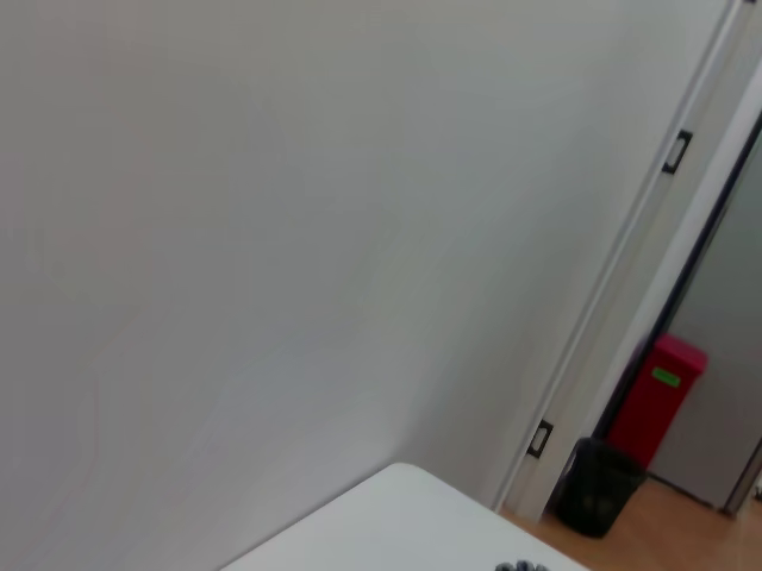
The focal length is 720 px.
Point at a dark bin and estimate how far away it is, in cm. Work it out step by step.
Location: (595, 485)
Edges: (571, 527), (617, 449)
Size in the image = √((617 - 571)² + (527 - 449)²) = 91 px
Physical size ≈ 30.8 cm
Distance from the camera = focal length × physical size / size in the image = 720 × 30.8 / 91 = 243.7 cm
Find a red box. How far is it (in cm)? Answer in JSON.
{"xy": [659, 399], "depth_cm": 269.0}
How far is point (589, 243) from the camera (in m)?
1.087
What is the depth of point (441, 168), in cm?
54.5
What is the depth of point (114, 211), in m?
0.298
